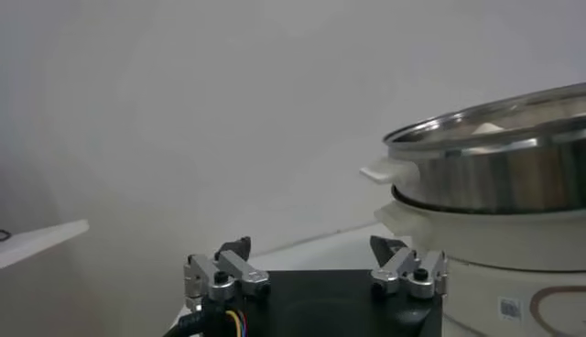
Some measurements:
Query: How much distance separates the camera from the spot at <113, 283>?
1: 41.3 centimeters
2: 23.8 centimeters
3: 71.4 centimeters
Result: 3: 71.4 centimeters
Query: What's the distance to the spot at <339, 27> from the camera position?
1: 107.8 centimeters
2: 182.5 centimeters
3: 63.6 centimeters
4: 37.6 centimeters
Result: 3: 63.6 centimeters
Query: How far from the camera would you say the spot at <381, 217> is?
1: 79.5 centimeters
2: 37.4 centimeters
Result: 2: 37.4 centimeters
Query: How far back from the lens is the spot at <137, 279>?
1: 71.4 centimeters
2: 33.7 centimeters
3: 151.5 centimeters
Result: 1: 71.4 centimeters
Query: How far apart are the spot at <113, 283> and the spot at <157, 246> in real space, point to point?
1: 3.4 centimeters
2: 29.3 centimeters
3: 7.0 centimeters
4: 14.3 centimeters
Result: 4: 14.3 centimeters
